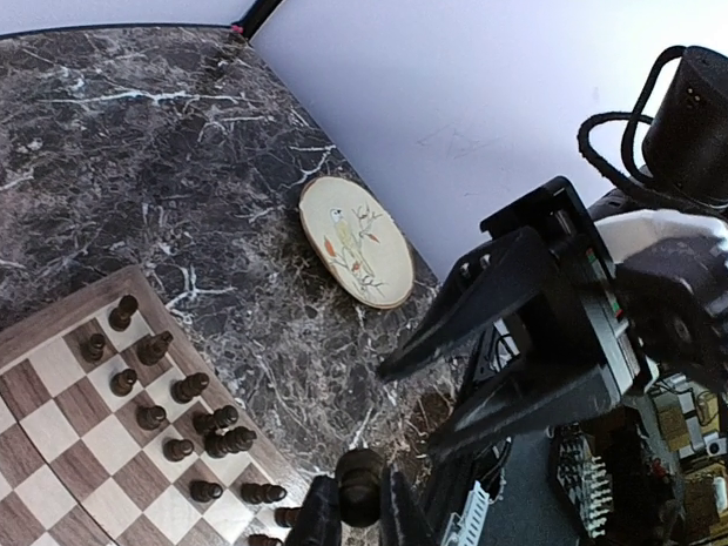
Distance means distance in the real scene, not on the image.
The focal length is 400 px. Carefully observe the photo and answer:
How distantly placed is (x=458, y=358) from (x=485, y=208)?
0.265 meters

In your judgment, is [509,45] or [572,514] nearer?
[509,45]

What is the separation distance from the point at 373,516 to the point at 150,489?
0.216 metres

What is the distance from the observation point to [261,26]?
68.5 cm

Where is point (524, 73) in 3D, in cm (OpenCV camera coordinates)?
(25.7, -31.7, 55.5)

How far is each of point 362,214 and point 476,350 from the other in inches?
11.59

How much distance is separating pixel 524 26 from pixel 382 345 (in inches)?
20.93

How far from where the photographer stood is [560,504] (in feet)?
2.096

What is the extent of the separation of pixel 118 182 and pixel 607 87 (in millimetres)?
673

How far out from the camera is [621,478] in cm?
259.8

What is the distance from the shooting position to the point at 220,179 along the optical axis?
0.423 meters

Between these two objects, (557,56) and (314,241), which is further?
(557,56)

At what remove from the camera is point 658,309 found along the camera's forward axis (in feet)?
0.300

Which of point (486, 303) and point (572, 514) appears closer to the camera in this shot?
point (486, 303)

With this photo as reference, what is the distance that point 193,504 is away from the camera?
0.224 meters

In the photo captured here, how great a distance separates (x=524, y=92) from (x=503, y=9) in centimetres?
14.0

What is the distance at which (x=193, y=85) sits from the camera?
1.517 ft

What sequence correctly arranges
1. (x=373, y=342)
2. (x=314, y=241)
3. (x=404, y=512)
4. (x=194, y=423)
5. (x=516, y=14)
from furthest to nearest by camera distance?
1. (x=516, y=14)
2. (x=373, y=342)
3. (x=314, y=241)
4. (x=194, y=423)
5. (x=404, y=512)

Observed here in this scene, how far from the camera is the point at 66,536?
0.505ft

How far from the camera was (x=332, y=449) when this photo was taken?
363 mm

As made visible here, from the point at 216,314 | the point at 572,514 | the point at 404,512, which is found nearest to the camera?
the point at 404,512

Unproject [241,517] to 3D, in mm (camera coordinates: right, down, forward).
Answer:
(-87, 175, 243)

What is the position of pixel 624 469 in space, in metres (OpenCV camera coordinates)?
(2.203, 1.633, 2.628)
